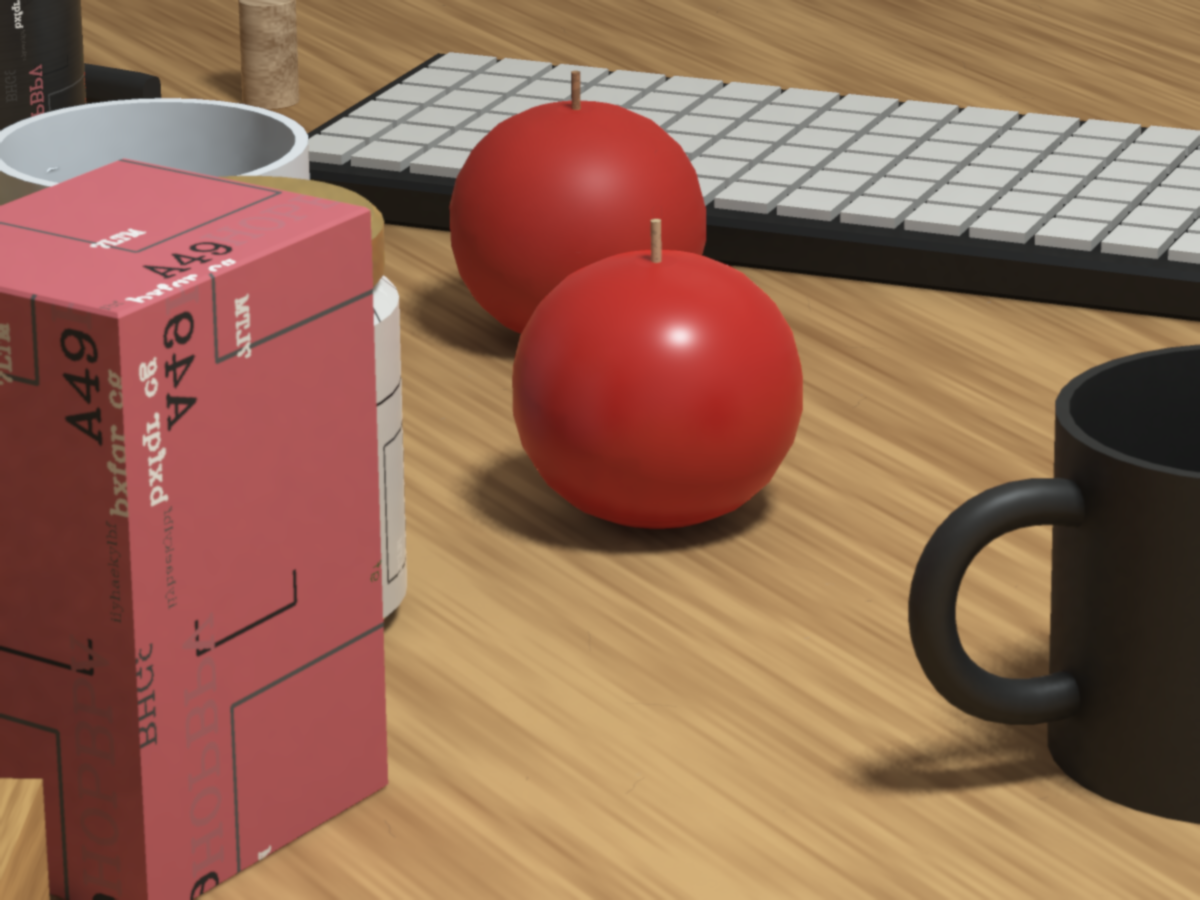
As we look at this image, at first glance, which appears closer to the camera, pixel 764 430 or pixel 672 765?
pixel 672 765

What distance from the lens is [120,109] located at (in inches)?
45.84

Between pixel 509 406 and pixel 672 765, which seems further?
pixel 509 406

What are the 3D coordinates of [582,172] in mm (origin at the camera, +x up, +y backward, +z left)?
(73, -1227, 5)

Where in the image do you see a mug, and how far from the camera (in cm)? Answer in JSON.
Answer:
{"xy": [1100, 587], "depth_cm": 97.4}

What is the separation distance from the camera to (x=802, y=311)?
1.286 meters

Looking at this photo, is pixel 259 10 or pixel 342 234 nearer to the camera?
pixel 342 234

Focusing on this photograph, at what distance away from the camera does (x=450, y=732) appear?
1025 millimetres

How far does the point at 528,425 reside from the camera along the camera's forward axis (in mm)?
1120

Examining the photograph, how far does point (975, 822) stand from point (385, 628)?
0.548 feet

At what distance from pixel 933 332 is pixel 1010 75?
252mm

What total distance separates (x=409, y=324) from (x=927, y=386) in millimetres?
148

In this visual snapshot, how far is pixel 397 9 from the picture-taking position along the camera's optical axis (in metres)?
1.585

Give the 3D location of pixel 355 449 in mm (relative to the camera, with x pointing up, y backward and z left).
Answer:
(0, -964, 50)

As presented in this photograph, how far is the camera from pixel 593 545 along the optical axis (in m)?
1.127

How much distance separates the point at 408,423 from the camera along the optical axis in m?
1.207

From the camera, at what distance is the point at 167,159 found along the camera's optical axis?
1.170 m

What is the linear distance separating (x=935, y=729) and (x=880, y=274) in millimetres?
302
